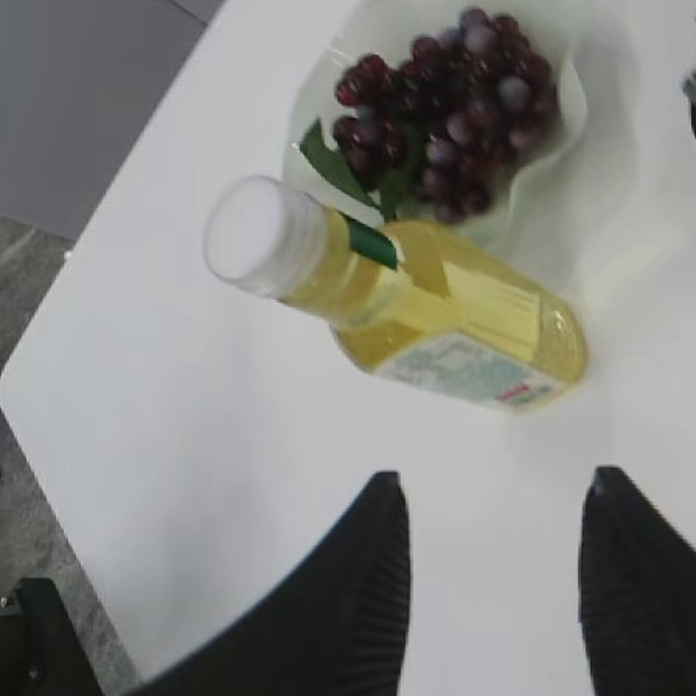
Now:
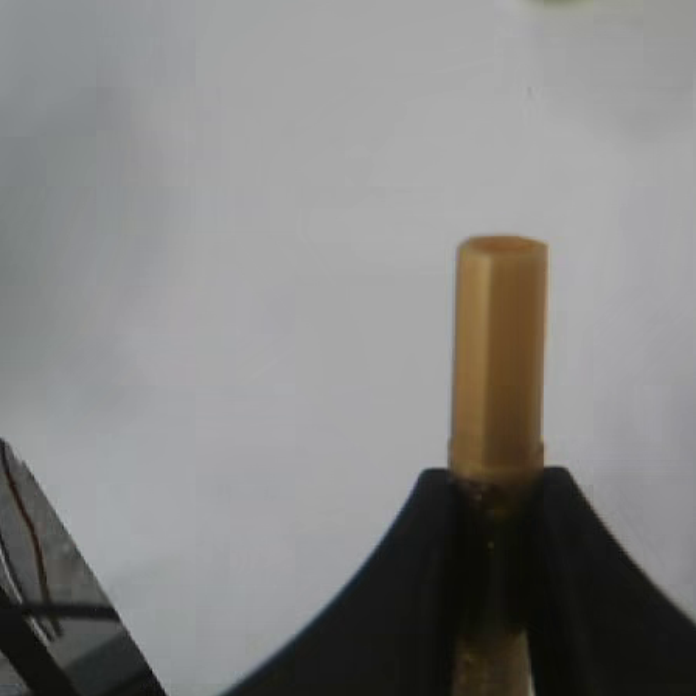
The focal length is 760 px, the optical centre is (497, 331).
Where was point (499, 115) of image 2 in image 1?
[493, 514]
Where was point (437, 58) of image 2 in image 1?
[453, 476]
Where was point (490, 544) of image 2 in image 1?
moved
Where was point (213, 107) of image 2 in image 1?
[325, 512]
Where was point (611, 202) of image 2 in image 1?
[567, 574]
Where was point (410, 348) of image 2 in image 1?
[455, 683]
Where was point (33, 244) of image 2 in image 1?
[221, 610]
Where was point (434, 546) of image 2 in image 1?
on the gripper
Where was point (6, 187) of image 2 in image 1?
[204, 569]
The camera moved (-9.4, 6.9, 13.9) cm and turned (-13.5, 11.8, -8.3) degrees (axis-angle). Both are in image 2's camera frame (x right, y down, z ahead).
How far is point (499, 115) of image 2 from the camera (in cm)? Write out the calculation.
Match in image 1: (493, 514)
Lens distortion: small
Corrected for the turn = (493, 514) rotated by (13.5, -11.8, 8.3) degrees = (323, 320)
Parallax in y = 320 - 115 = 205 px
Pixels from centre = 320 - 331 = -11 px
Depth = (focal length * move down - pixels from centre * move ahead) / parallax = (760 * 6.9 - (-11) * 13.9) / 205 = (5244 - (-152.9)) / 205 = 5396.9 / 205 = 26.3 cm
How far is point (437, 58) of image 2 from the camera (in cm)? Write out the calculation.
Match in image 1: (453, 476)
Lens distortion: small
Corrected for the turn = (453, 476) rotated by (13.5, -11.8, 8.3) degrees = (286, 277)
Parallax in y = 277 - 58 = 219 px
Pixels from centre = 277 - 331 = -54 px
Depth = (focal length * move down - pixels from centre * move ahead) / parallax = (760 * 6.9 - (-54) * 13.9) / 219 = (5244 - (-750.6)) / 219 = 5994.6 / 219 = 27.4 cm
